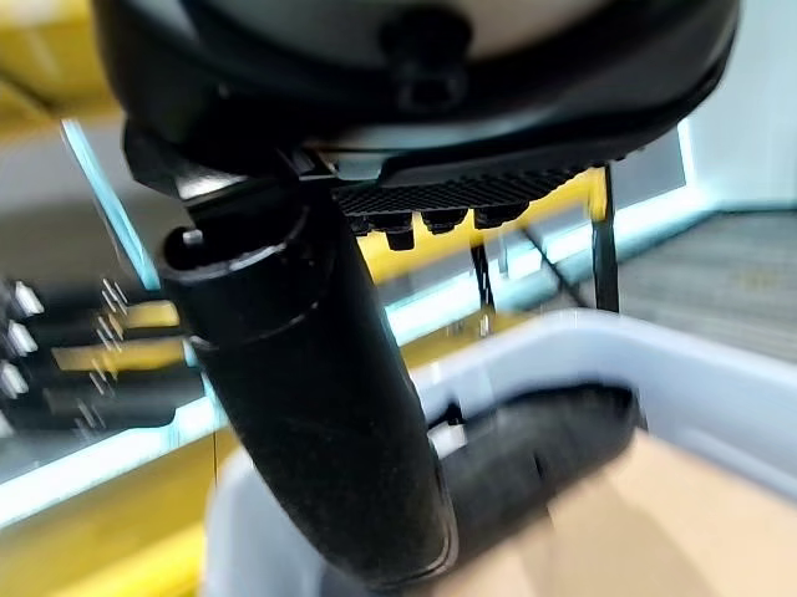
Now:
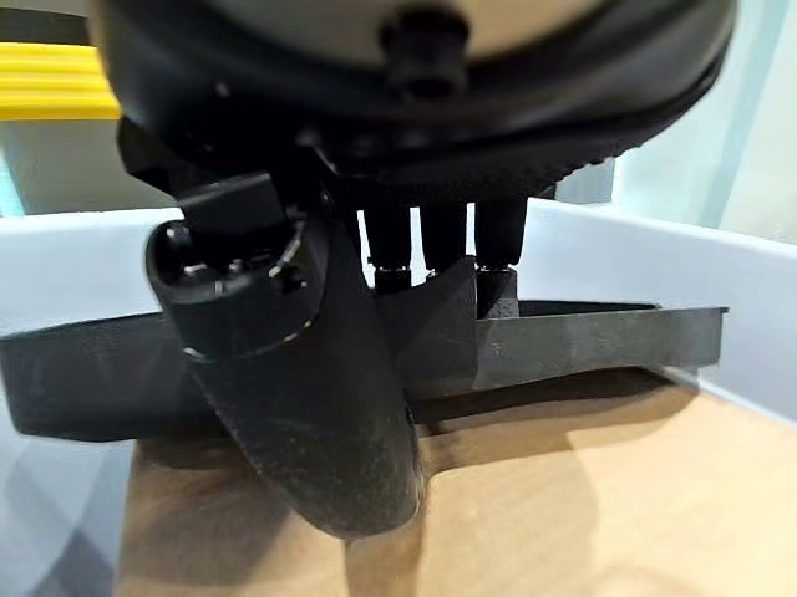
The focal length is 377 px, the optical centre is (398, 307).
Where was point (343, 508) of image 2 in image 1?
on the gripper
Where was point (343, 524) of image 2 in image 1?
on the gripper
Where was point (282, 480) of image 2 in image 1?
on the gripper
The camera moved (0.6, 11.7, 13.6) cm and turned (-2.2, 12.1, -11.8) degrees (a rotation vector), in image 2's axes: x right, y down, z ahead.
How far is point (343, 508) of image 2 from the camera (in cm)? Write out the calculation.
Match in image 1: it moves with the camera, so can't triangulate
Estimated depth ≈ 8.0 cm
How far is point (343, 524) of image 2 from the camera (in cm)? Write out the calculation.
Match in image 1: it moves with the camera, so can't triangulate
Estimated depth ≈ 8.4 cm
